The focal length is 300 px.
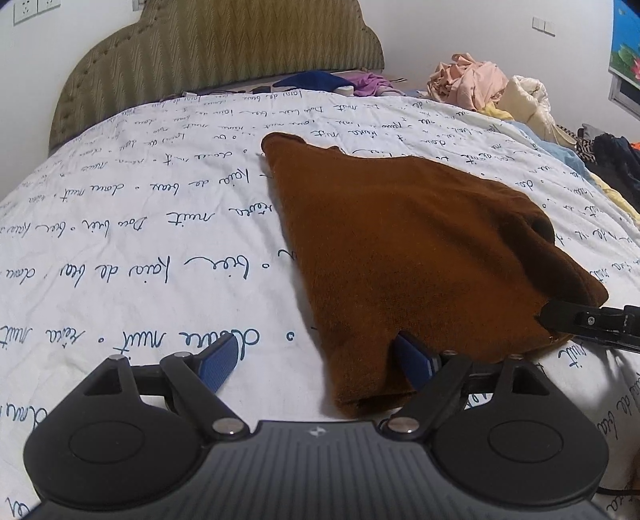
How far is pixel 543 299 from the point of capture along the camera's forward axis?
0.495ft

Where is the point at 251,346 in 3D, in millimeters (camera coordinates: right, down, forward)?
(-37, 46, 165)

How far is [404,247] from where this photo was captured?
19.5cm

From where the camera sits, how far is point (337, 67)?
1508mm

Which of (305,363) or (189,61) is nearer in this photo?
(305,363)

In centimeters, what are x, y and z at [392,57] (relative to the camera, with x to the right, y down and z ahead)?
(57.1, -156.6, 180.1)

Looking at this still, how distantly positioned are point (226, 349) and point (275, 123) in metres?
0.443

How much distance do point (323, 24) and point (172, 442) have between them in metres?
1.789

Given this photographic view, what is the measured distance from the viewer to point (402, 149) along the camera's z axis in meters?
0.408

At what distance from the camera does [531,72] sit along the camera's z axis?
4.182ft

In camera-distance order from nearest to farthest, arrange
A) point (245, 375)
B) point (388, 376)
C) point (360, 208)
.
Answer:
point (388, 376)
point (245, 375)
point (360, 208)

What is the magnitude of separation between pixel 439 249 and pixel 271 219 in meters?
0.140

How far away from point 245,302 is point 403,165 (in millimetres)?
228

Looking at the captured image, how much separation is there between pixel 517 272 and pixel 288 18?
1.498 metres

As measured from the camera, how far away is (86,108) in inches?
25.31

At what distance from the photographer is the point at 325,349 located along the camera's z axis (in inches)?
6.34

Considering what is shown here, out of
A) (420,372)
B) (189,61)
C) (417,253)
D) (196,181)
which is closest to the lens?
(420,372)

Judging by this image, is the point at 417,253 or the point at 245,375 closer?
the point at 245,375

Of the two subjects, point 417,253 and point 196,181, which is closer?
point 417,253

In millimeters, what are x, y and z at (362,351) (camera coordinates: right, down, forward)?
(23, 42, 144)

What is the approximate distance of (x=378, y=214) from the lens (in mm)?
217

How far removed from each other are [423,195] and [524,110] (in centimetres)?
77.3

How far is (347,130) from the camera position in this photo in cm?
43.8
